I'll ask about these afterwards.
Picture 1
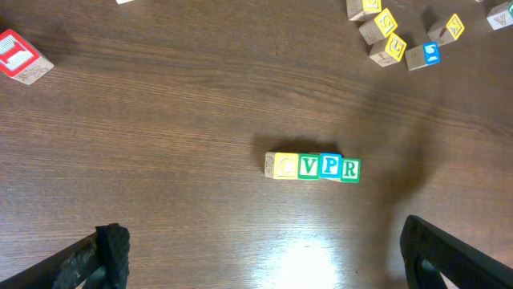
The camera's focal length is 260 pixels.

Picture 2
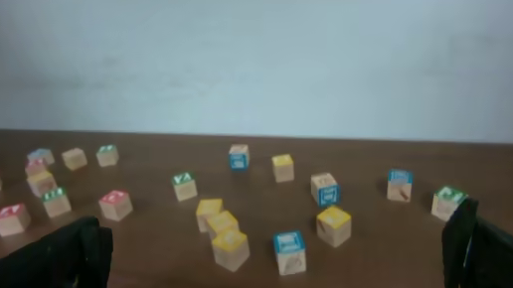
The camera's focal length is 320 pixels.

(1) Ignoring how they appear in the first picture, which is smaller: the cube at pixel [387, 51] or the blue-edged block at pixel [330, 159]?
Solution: blue-edged block
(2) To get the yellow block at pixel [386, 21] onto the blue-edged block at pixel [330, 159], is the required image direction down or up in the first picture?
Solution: down
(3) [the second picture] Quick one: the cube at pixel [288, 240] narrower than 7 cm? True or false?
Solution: True.
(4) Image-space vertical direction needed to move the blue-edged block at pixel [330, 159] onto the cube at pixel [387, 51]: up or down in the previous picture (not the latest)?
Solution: up
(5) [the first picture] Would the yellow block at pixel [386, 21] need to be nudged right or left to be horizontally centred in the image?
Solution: left
